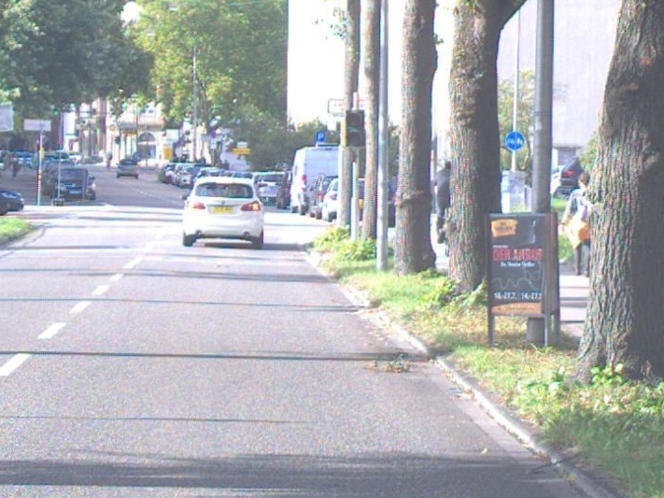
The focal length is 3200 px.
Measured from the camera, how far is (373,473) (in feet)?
57.0

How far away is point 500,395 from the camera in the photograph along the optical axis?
23.3 m

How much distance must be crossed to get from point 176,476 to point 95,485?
789 millimetres

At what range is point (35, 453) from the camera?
18012 mm

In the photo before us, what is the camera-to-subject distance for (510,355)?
91.2 ft

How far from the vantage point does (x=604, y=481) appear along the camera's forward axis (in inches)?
643

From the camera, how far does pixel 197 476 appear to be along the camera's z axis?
16.9m

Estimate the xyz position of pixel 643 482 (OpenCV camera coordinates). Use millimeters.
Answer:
(1504, 1117, 15453)

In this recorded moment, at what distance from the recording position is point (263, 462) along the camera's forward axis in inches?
702

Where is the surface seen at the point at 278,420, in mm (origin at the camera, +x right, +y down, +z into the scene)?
(-352, 1124, 21103)

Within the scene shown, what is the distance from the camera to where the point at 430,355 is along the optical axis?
2980cm

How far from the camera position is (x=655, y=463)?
647 inches

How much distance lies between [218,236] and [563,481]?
178ft

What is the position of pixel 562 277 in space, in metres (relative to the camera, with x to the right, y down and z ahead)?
(2.00, 0.25, 27.75)
